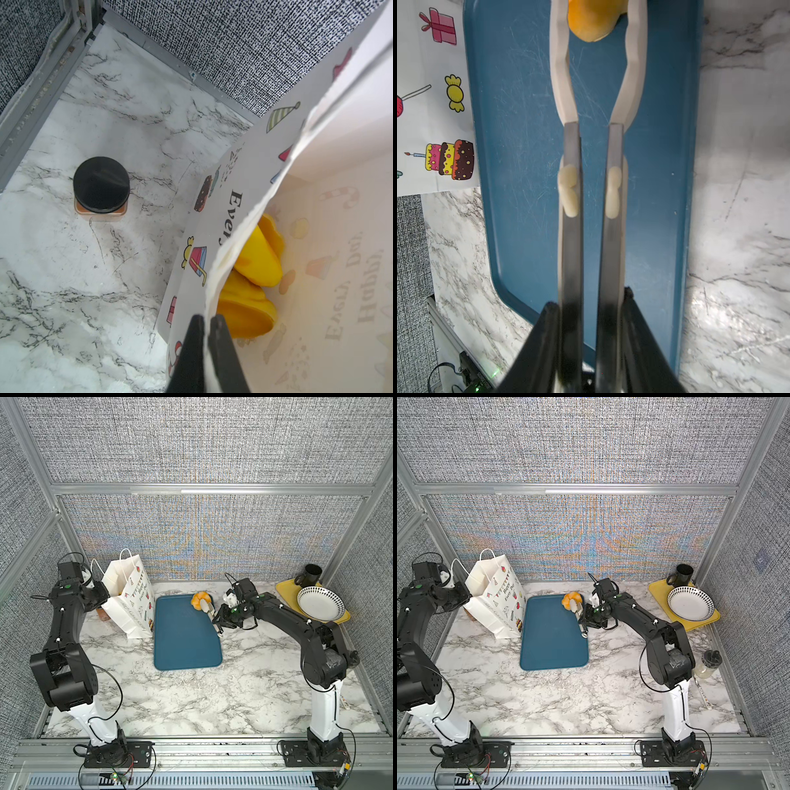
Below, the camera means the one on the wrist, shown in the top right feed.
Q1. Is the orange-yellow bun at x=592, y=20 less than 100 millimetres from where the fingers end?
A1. no

